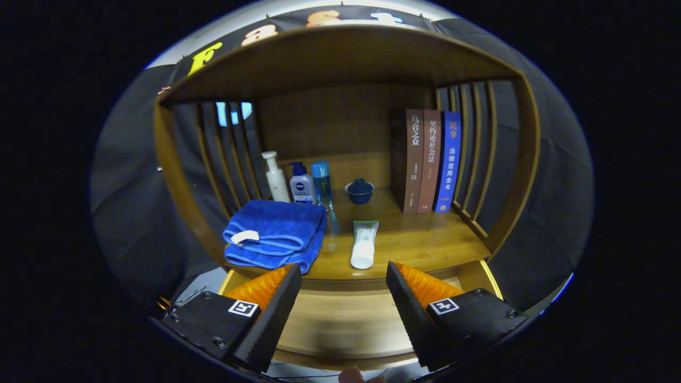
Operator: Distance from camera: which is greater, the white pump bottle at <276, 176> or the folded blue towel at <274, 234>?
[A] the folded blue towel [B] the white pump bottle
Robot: [B] the white pump bottle
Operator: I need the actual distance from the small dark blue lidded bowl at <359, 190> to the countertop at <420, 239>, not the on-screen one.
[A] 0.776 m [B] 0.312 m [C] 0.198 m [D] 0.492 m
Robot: [C] 0.198 m
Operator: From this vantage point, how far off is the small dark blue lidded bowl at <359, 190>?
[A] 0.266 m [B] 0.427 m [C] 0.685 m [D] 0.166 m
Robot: [B] 0.427 m
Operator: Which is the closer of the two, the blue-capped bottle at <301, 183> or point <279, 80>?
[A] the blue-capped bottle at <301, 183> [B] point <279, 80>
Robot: [B] point <279, 80>
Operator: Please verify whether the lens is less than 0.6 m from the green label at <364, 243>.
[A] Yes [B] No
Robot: [A] Yes
